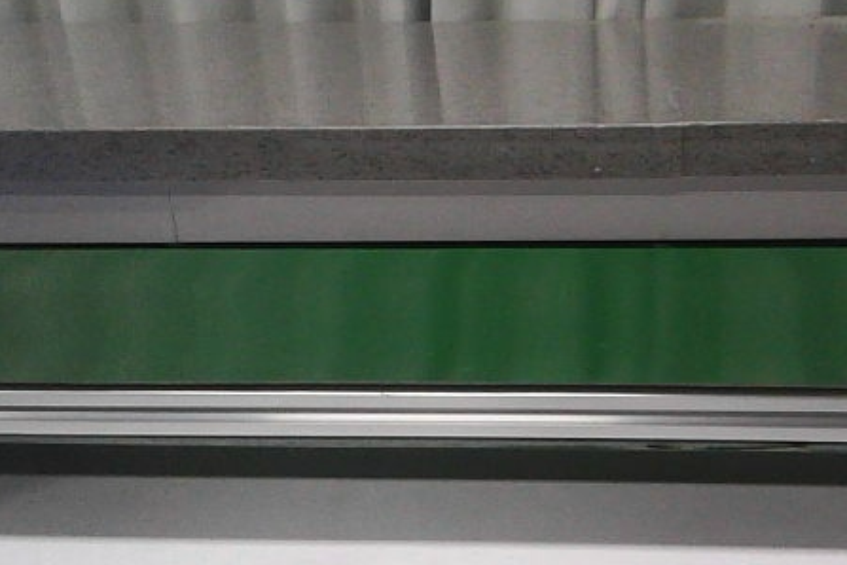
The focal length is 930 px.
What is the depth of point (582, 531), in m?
0.384
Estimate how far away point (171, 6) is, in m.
1.294
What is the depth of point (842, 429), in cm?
35.8
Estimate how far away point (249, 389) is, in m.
0.362
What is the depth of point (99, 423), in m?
0.374
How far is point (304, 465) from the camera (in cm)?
43.1
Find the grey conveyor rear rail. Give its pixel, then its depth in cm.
(758, 217), 68.0 cm
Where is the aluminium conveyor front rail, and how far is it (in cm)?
(457, 416), 36.6 cm
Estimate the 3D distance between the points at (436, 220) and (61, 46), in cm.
95.1
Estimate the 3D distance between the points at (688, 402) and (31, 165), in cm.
54.5
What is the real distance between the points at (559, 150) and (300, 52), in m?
0.740
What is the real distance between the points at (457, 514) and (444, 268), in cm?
13.7
